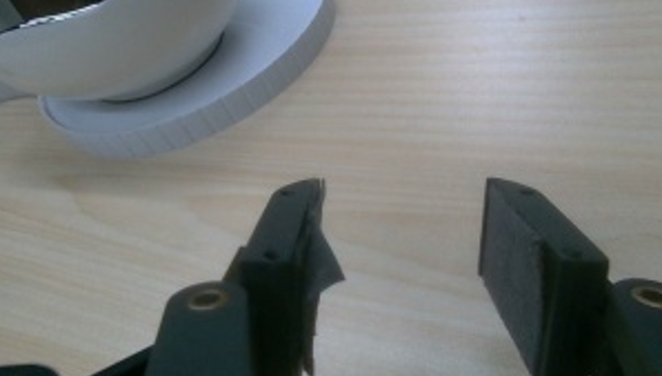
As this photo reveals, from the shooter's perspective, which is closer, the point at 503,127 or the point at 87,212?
the point at 503,127

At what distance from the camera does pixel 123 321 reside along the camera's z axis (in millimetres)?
171

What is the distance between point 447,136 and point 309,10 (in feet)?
0.35

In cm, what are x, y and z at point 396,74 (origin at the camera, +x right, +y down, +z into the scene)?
(2.9, -4.9, 20.9)

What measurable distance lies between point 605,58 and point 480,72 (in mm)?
46

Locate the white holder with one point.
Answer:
(145, 27)

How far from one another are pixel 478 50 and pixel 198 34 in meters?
0.12

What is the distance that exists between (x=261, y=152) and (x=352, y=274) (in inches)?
2.95

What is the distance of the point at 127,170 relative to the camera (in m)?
0.23

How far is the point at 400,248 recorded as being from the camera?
154 millimetres

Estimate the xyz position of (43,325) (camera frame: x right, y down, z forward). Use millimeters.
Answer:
(-104, 50, 182)

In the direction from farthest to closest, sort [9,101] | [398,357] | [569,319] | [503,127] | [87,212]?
[9,101]
[87,212]
[503,127]
[398,357]
[569,319]

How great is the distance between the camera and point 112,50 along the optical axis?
190 millimetres

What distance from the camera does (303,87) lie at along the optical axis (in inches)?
8.82

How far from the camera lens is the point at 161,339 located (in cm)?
6.3

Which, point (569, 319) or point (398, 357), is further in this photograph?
point (398, 357)

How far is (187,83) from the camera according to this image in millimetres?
230

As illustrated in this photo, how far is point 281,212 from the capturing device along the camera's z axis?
0.09 m
